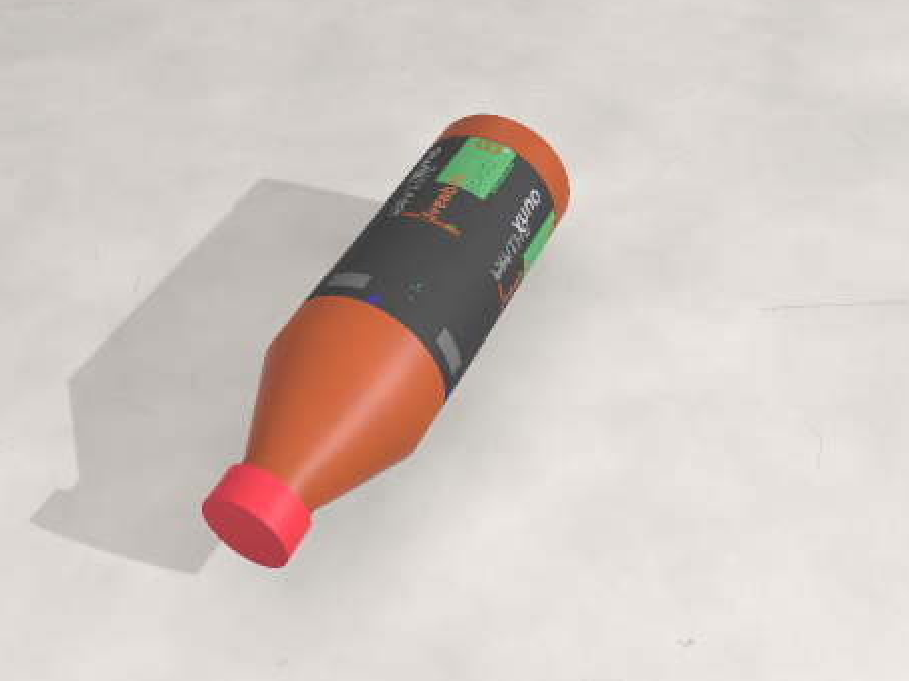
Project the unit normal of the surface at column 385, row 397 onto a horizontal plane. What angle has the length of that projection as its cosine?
34 deg
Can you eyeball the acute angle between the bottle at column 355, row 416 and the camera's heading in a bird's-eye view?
29 deg
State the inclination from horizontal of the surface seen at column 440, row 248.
24 deg
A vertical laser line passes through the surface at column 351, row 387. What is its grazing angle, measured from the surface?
53 deg
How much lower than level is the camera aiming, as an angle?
47 deg
